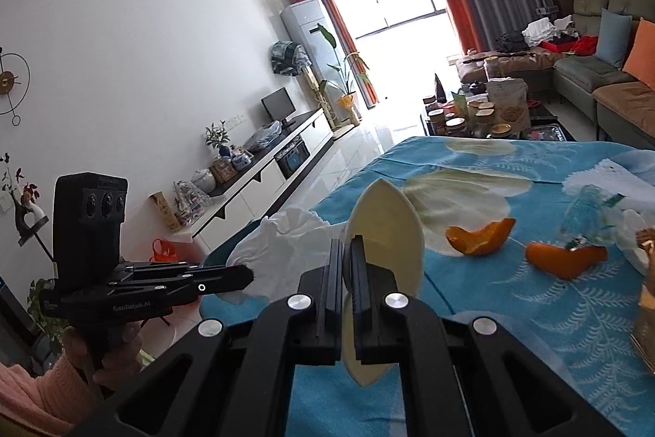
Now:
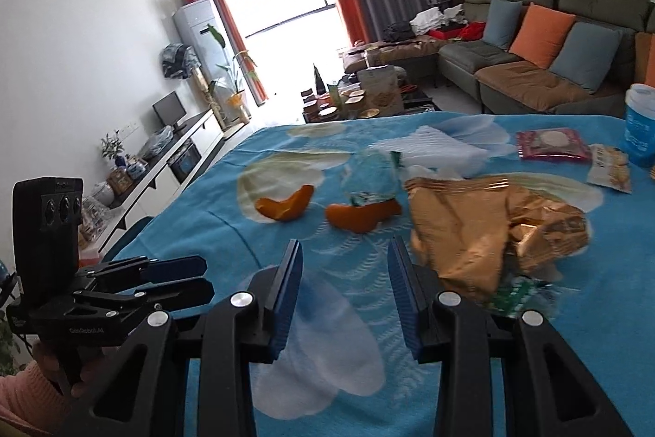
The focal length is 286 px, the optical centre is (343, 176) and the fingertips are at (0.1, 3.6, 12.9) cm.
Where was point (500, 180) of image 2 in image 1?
out of view
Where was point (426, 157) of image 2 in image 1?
[631, 200]
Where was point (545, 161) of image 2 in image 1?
out of view
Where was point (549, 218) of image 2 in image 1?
out of view
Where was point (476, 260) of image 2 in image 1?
out of view
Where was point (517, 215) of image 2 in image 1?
out of view
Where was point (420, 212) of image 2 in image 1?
out of view
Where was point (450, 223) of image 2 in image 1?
out of view
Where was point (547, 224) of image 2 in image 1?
out of view
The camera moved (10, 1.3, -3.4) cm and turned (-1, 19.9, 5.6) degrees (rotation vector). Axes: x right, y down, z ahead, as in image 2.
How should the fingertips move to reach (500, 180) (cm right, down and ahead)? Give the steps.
Same point in image 1: out of view, so can't triangulate
Depth by eye ~ 19.4 cm
Right of the camera ~ 11.9 cm
Down from the camera ~ 0.3 cm
From the fingertips = (right, down, depth) - fingertips = (11.9, 0.3, 19.4) - (0.1, 3.6, 12.9) = (11.8, -3.3, 6.5) cm
Between the fingers? no
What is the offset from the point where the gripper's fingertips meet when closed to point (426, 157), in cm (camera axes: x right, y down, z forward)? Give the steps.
Same point in image 1: (631, 200)
Lens distortion: too large to triangulate
Depth by eye ~ 26.1 cm
Right of the camera = (x - centre x) * depth / focal length = (426 - 343) * 26.1 / 286 = 7.6 cm
Down from the camera = (y - centre y) * depth / focal length = (157 - 176) * 26.1 / 286 = -1.7 cm
From the fingertips = (right, down, depth) - fingertips = (7.6, -1.7, 26.1) - (0.1, 3.6, 12.9) = (7.5, -5.3, 13.2) cm
Between the fingers? no
